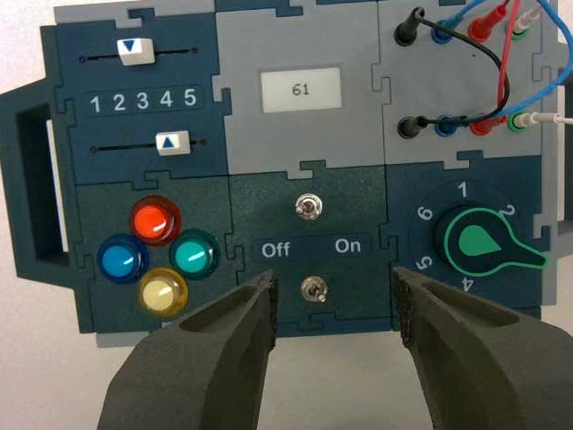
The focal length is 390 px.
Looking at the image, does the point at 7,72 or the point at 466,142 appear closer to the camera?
the point at 466,142

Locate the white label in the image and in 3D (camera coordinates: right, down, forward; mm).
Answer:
(300,89), at (9, -78, 241)

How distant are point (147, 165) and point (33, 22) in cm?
19.9

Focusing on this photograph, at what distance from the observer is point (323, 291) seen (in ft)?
0.817

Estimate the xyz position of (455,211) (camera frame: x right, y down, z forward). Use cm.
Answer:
(10.3, -0.2, 22.9)

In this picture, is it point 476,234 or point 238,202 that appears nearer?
point 476,234

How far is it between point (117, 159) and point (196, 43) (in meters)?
0.088

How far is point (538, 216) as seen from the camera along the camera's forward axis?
237 millimetres

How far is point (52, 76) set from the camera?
25.0 cm

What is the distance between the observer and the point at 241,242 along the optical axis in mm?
253

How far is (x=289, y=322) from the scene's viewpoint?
0.256 m

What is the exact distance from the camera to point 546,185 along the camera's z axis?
0.768 ft

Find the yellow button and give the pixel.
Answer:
[162,293]

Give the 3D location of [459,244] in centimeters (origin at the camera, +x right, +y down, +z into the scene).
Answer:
(10.2, 1.7, 22.2)

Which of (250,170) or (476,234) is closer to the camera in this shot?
(476,234)

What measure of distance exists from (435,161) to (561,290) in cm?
20.1

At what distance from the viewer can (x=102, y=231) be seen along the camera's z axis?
258mm

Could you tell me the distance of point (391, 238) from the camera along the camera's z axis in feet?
0.805

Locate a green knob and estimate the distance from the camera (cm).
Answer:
(479, 249), 22.1 cm

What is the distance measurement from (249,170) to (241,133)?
0.024 m
